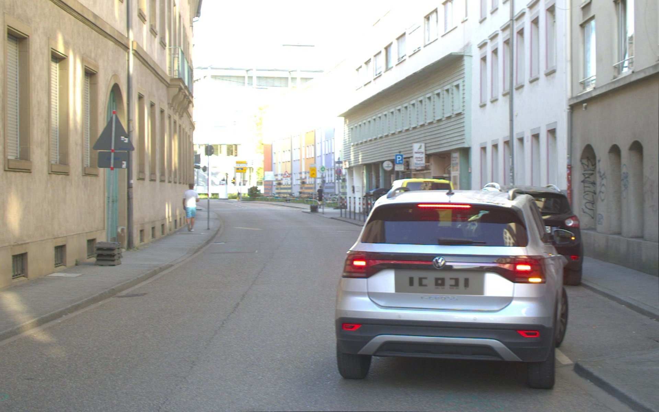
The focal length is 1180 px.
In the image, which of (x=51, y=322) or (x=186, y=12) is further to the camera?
(x=186, y=12)

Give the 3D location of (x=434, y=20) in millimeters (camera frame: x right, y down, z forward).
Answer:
(4756, -8014, 52447)

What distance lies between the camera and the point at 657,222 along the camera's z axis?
68.3ft

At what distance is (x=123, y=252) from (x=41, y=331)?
10.6 m

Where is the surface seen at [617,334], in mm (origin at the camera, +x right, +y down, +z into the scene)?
(3176, 1440, 12854)

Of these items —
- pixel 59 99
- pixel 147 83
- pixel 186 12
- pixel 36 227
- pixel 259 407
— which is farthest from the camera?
pixel 186 12

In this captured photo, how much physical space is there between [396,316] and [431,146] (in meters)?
42.5

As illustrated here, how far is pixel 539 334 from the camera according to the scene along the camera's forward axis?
865cm

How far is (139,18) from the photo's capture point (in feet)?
95.0

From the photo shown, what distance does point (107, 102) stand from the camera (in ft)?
83.1

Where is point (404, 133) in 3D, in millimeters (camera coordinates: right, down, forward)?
(3880, -3417, 59202)

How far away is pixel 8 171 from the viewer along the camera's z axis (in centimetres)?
1776

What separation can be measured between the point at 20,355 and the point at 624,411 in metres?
5.47

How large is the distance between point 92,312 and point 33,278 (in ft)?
13.8

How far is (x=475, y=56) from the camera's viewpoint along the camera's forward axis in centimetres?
4307

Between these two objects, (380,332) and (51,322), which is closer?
(380,332)

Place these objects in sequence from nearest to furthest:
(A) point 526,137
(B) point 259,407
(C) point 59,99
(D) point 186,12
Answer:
1. (B) point 259,407
2. (C) point 59,99
3. (A) point 526,137
4. (D) point 186,12

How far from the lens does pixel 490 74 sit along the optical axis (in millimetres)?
41476

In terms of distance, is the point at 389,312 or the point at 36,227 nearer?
the point at 389,312

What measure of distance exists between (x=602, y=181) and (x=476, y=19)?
18.4 m

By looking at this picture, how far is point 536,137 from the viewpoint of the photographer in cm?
3326

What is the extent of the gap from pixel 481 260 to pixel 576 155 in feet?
65.7

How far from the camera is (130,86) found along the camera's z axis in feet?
92.1
